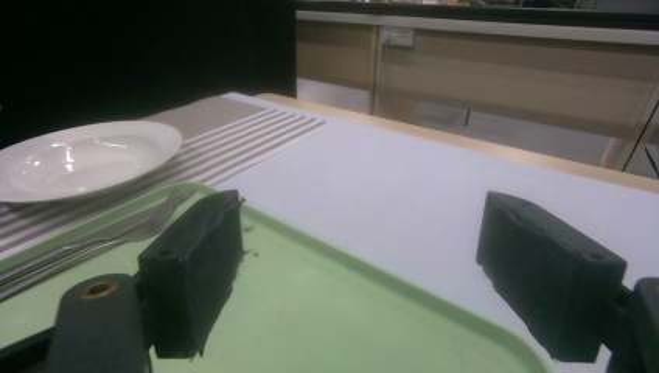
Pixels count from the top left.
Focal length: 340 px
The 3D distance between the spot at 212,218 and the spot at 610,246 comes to 38 centimeters.
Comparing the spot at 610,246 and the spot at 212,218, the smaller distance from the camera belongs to the spot at 212,218.
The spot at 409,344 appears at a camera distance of 22 centimeters.
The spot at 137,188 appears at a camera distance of 39 centimeters.
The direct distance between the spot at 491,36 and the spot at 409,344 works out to 131 centimeters.
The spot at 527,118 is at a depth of 128 centimeters.
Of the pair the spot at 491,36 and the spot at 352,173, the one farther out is the spot at 491,36.
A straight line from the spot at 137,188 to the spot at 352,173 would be 25 centimeters long.
